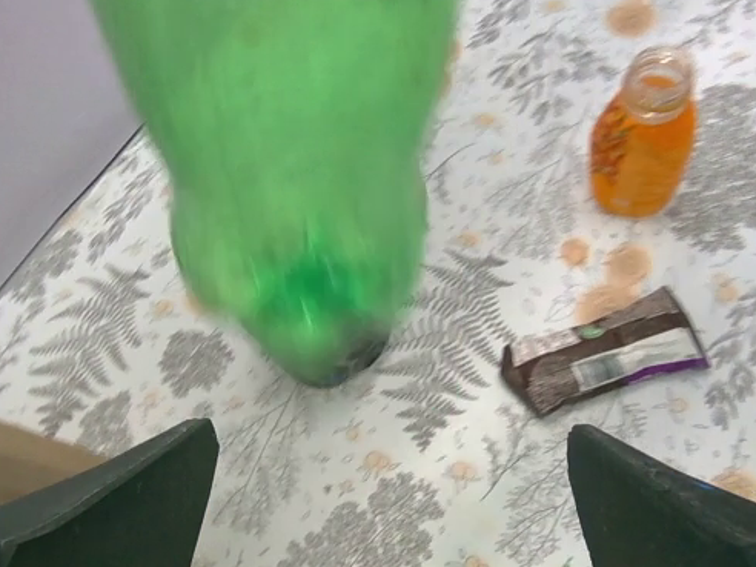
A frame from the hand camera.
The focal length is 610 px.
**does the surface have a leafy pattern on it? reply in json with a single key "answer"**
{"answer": "yes"}

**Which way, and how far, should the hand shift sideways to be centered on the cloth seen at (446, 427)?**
right by 36 millimetres

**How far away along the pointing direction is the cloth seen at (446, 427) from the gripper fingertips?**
151 millimetres

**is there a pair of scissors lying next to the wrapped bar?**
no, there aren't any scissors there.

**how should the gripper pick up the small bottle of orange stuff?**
grip its sides gently, keep it upright

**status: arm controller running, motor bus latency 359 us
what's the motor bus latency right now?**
359 us

